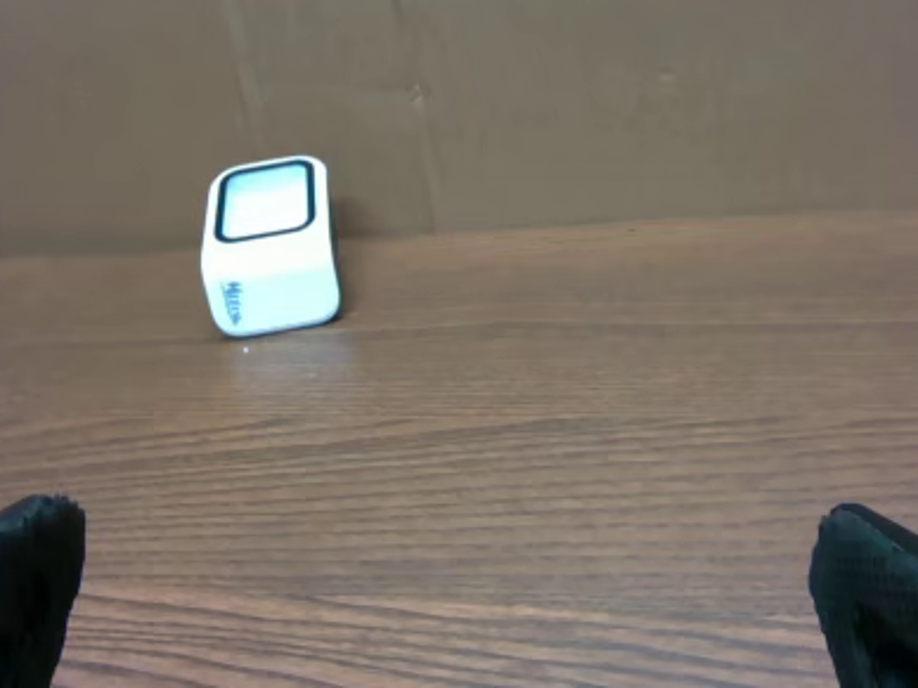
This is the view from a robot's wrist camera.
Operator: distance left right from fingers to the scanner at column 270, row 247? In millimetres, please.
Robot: left: 121 mm
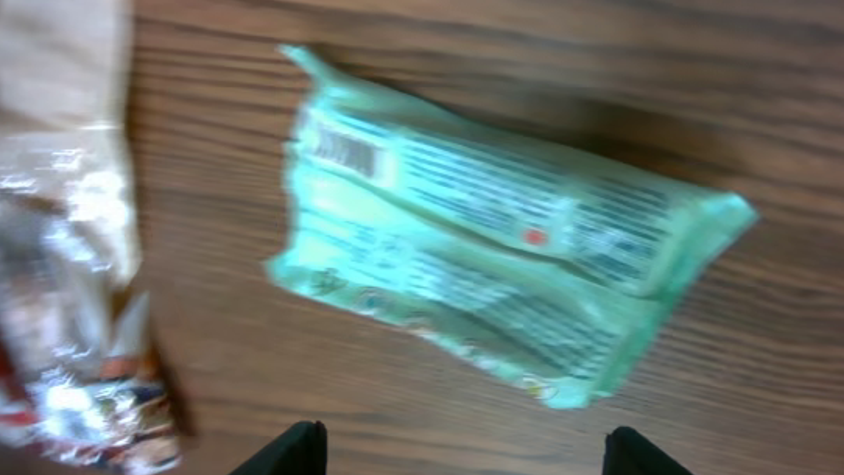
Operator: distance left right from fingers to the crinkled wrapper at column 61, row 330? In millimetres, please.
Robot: left: 171 mm
